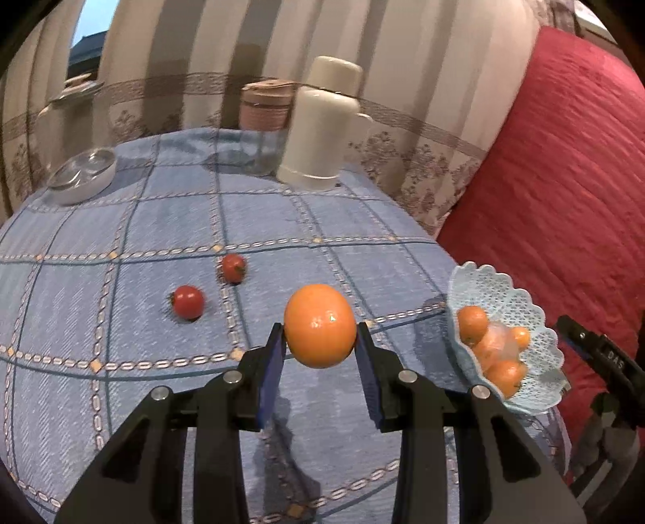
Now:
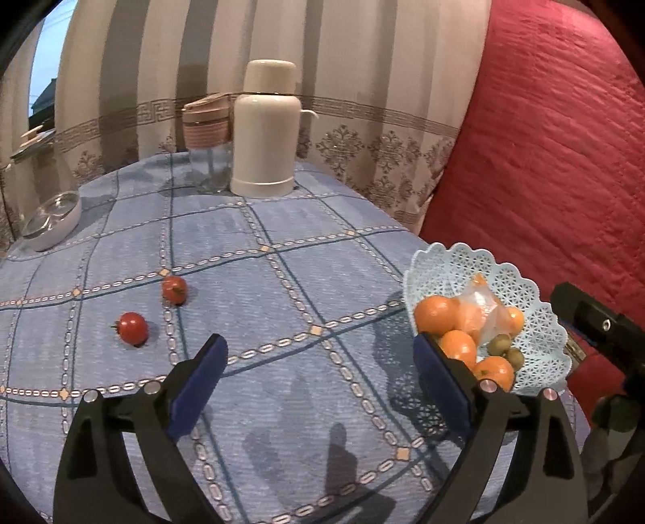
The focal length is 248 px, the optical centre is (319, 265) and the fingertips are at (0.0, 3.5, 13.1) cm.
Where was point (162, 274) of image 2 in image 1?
[215, 249]
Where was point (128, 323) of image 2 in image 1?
[185, 296]
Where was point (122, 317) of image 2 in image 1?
[177, 289]
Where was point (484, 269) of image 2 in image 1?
[502, 291]
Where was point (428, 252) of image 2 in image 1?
[463, 268]
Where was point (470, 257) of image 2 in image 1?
[493, 278]
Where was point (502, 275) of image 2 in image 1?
[516, 299]
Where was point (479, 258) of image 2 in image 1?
[500, 281]
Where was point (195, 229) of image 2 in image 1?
[247, 210]
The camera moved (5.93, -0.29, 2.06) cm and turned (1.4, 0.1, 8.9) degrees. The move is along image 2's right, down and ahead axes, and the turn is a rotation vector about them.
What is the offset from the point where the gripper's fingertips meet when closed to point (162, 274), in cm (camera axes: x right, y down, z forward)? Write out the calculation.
Match in image 1: (215, 249)
Lens distortion: too large to triangulate
Estimated depth ≈ 23.8 cm
Right of the camera ≈ -17.6 cm
Down from the camera ≈ 1.0 cm
Offset = (right, down, depth) - fingertips = (-17.6, 1.0, 23.8) - (0.0, 3.5, 13.1) = (-17.6, -2.5, 10.7) cm
If I closed now, would that point be between the fingertips? no
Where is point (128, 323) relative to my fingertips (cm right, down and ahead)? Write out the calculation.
Match in image 1: (185, 296)
Lens distortion: too large to triangulate
Estimated depth ≈ 15.9 cm
Right of the camera ≈ -16.1 cm
Down from the camera ≈ 4.9 cm
Offset = (right, down, depth) - fingertips = (-16.1, 4.9, 15.9) - (0.0, 3.5, 13.1) = (-16.1, 1.4, 2.8) cm
If I closed now, would that point be between the fingertips? no
